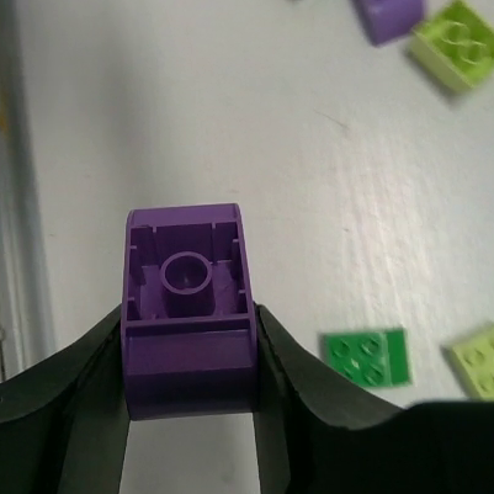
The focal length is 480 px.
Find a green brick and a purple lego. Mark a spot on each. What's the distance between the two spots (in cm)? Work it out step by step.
Green brick: pixel (455, 44), depth: about 27.3 cm
Purple lego: pixel (189, 322), depth: about 11.4 cm
Gap across the image: about 19.8 cm
Depth gap = 27.3 - 11.4 = 15.9 cm
Total distance = sqrt(gap across the image^2 + depth gap^2) = sqrt(19.8^2 + 15.9^2) = 25.4 cm
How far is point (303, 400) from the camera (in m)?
0.08
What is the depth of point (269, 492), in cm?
9.3
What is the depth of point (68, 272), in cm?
32.4
